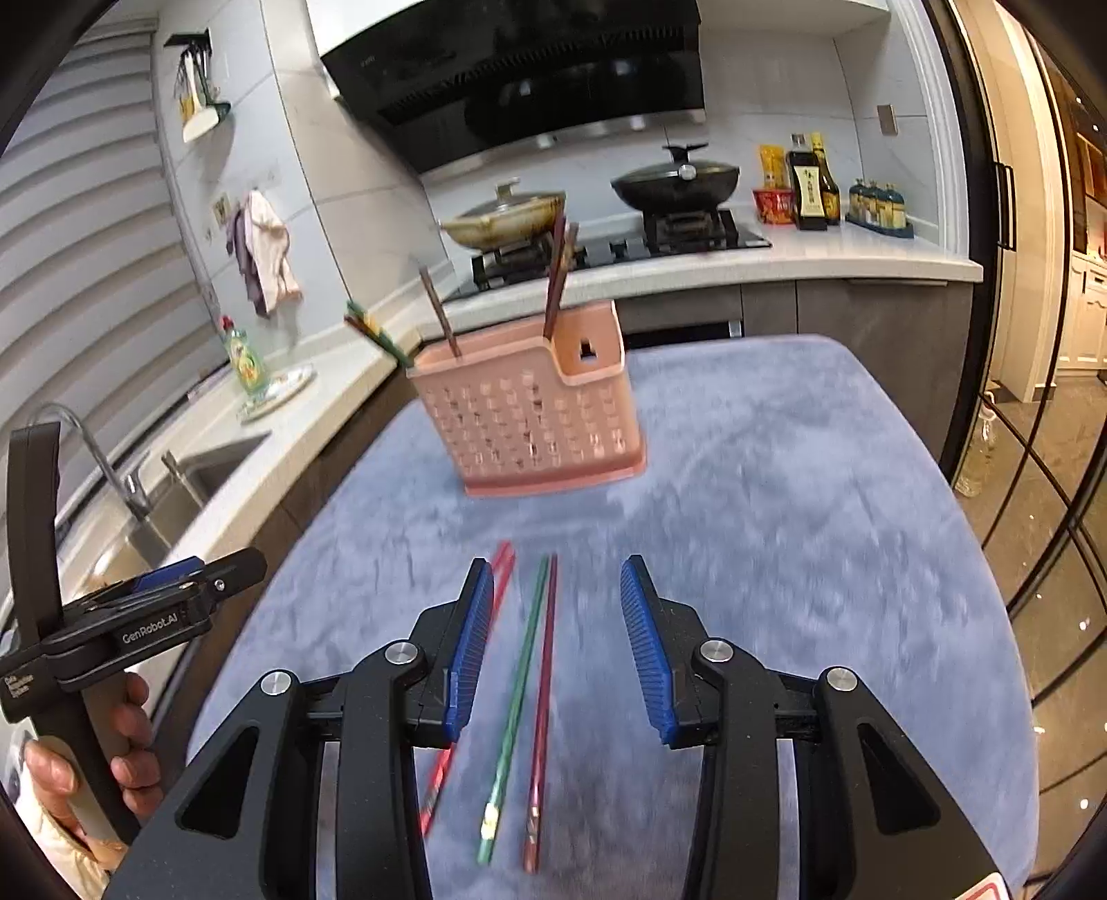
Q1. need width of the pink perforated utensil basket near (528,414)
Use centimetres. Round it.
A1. 18 cm

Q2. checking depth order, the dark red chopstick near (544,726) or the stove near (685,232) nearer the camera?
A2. the dark red chopstick

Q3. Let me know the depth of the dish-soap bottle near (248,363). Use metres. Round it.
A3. 0.86 m

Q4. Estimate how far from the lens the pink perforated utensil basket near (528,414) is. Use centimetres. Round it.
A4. 36 cm

